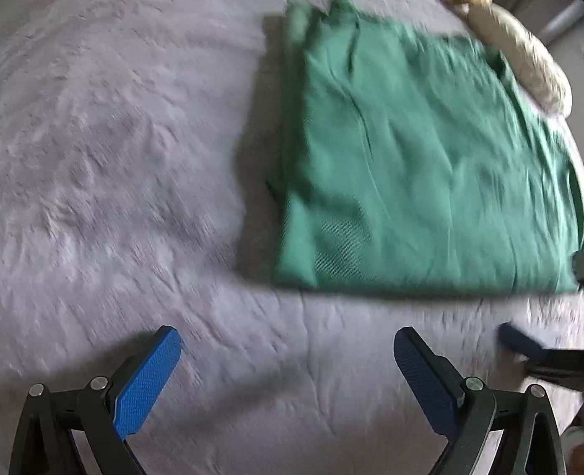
Which is the more faraway one, point (x=450, y=230) or point (x=86, y=298)?
Point (x=450, y=230).
What's the depth of point (x=171, y=167) in this frame? No need to be exact. Spell it out.
One hundred forty-four millimetres.
How far into the scene is point (x=370, y=69), counting from the camera? No need to be exact. Spell it out.
One hundred ninety-seven millimetres.
Distance of point (x=332, y=133) from the lens? No need to be exact. Spell it out.
One hundred sixty-three millimetres.
